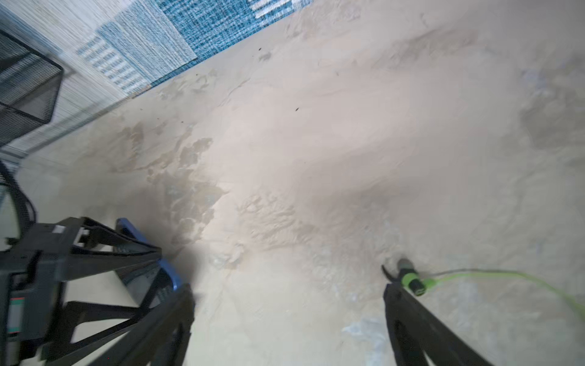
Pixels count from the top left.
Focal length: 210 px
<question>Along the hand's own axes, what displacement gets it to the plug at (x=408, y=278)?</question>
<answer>right: 91 millimeters / down: 45 millimeters / forward: 48 millimeters</answer>
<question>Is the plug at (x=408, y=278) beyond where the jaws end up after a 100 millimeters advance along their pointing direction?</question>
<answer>no</answer>
